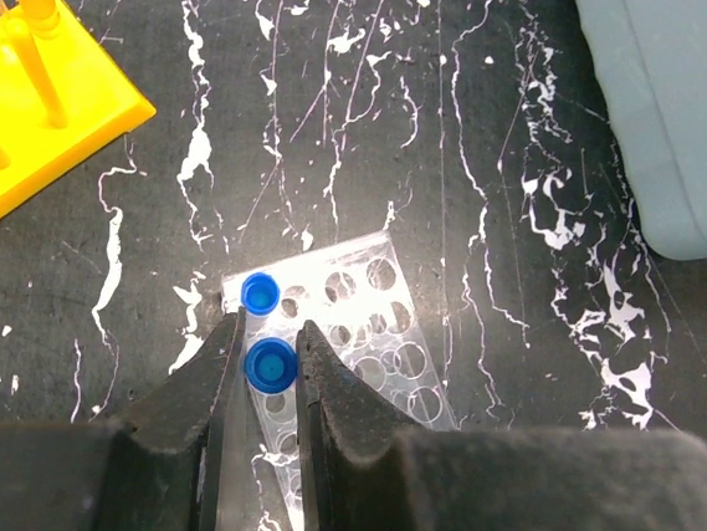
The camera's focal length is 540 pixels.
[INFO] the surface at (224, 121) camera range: 0.263 m.
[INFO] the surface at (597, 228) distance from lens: 0.304 m.
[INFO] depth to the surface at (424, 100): 0.293 m.
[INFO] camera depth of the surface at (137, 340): 0.233 m.
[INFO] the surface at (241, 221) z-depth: 0.255 m.
